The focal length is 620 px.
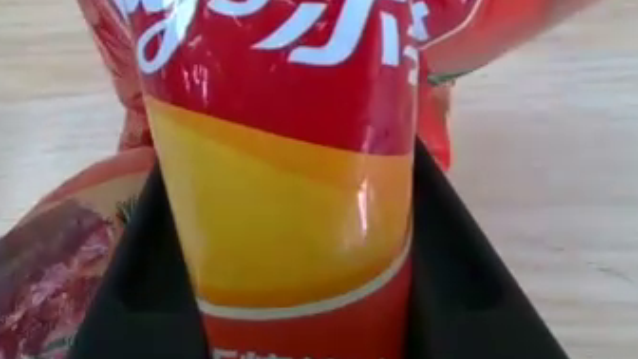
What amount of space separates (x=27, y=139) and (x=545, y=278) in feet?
0.736

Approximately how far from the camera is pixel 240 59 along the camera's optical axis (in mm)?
67

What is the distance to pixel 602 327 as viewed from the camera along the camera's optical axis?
0.228 m

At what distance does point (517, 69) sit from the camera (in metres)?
0.253

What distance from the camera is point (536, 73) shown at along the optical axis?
9.91 inches

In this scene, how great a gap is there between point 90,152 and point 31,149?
3.0cm

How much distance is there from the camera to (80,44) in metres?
0.278

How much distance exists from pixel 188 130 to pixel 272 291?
0.069 feet

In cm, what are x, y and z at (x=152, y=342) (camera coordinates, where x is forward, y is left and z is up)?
(7.1, 2.0, -1.9)

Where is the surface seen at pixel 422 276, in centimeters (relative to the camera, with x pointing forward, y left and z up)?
(8.4, -1.3, -1.3)

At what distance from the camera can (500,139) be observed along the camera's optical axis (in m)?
0.247

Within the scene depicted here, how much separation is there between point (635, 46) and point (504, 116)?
5.6 centimetres

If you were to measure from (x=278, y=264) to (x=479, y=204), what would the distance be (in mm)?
183

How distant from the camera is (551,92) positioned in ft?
0.816

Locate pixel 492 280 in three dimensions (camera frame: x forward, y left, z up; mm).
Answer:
(84, -22, -13)

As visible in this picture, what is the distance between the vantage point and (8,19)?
0.287m

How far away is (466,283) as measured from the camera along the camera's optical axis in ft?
0.281
